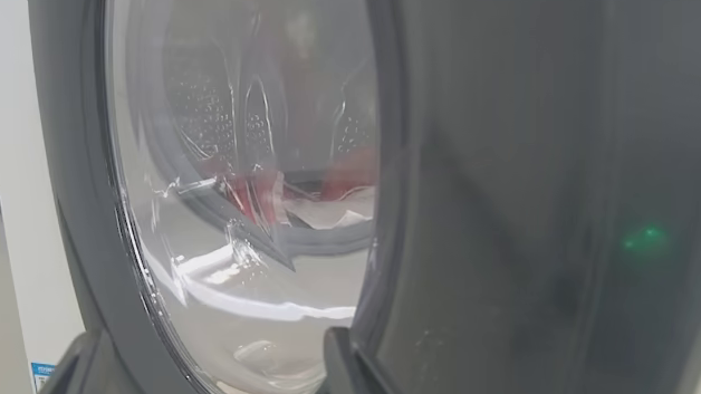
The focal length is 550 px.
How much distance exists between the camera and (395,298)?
0.131 meters

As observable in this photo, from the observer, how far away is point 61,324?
0.468 m

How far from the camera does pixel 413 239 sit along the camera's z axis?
126 mm

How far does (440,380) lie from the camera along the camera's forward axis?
0.124 metres
